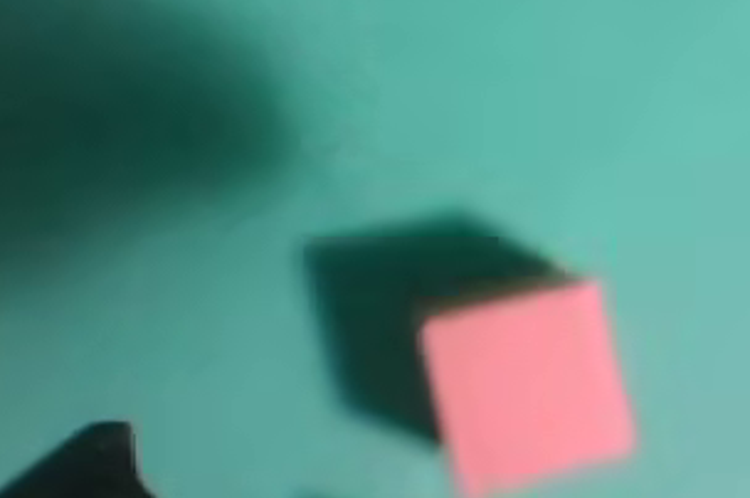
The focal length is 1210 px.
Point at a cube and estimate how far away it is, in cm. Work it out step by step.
Location: (524, 371)
Edges: (503, 294), (552, 475)
Span in the image = sqrt((552 - 503)**2 + (475 - 294)**2) = 188 px
Real span ~ 3.0 cm
Distance from the camera = focal length * real span / span in the image = 1210 * 3.0 / 188 = 19.3 cm
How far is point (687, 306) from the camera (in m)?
0.224
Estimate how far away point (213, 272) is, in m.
0.207
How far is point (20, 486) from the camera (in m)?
0.099
